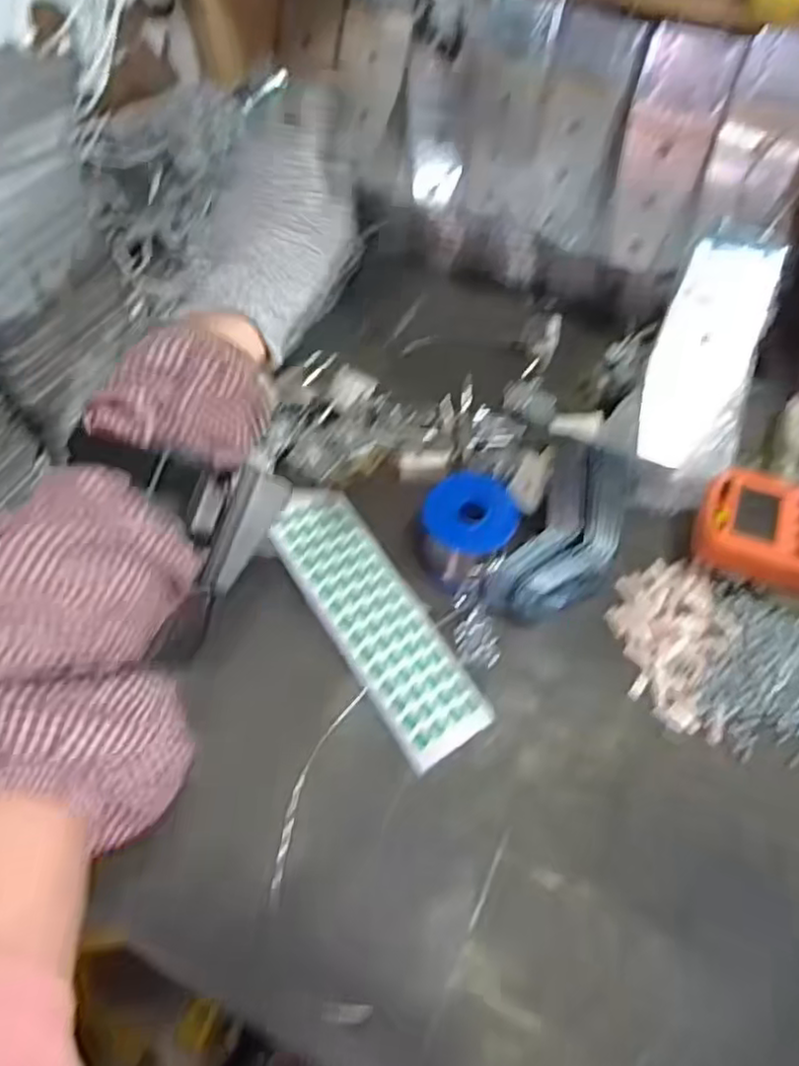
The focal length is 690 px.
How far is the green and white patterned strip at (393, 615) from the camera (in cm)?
48.4
